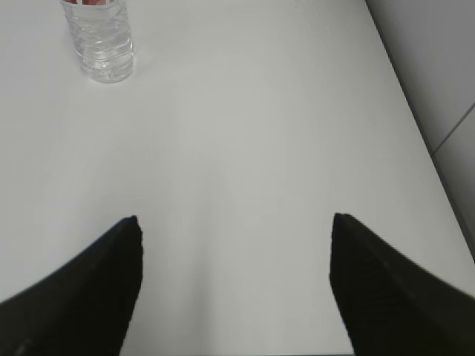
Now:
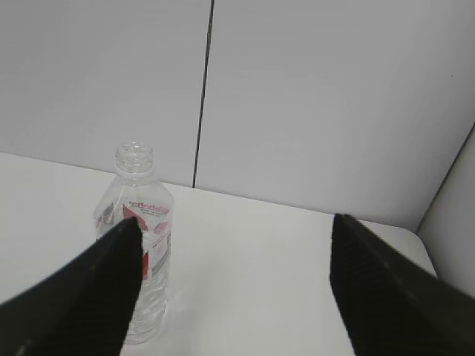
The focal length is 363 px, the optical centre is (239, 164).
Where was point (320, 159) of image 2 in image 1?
out of view
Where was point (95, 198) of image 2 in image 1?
out of view
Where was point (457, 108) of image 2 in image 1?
out of view
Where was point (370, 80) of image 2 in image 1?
out of view
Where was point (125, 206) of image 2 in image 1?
out of view
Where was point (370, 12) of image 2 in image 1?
out of view
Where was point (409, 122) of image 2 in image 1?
out of view
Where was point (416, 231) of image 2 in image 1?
out of view
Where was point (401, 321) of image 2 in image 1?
on the gripper
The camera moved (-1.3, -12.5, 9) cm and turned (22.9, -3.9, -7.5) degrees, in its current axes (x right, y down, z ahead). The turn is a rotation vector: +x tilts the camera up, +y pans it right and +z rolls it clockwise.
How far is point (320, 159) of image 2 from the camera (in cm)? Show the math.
Match in image 1: out of view, so can't triangulate
Estimated depth ~ 57.4 cm
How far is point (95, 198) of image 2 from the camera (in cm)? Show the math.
Match in image 1: out of view, so can't triangulate
Estimated depth ~ 57.2 cm
